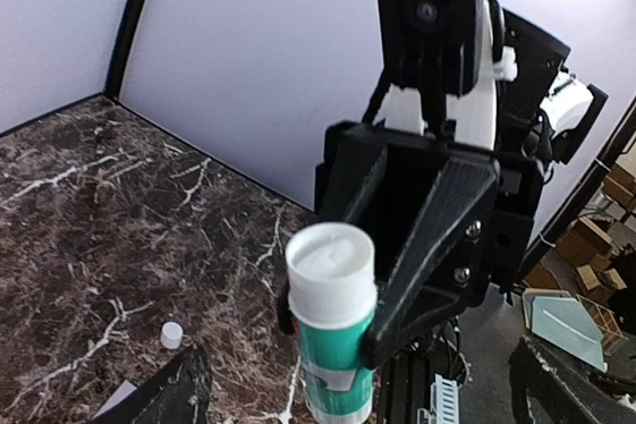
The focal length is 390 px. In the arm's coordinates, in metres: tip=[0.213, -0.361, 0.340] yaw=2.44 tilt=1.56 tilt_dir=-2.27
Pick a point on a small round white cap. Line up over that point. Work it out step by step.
Small round white cap: at (172, 333)
Where the gripper would land: below the picture
Error right in the picture ≈ -0.080 m
Error up in the picture ≈ 0.193 m
Picture right, in the arm's axes = (cos(yaw), sin(yaw)) = (cos(2.44), sin(2.44)) = (-0.764, 0.645)
Picture up, in the arm's axes = (-sin(yaw), cos(yaw)) = (-0.645, -0.764)
Move = error right × picture right + error up × picture up = -0.080 × (-0.764, 0.645) + 0.193 × (-0.645, -0.764) = (-0.063, -0.199) m
New position = tip + move = (0.213, -0.361) + (-0.063, -0.199) = (0.150, -0.560) m
Distance to move = √((-0.063)² + (-0.199)²) = 0.209 m
Lined up before moving (within 0.02 m)? 0.209 ≥ 0.02, so no
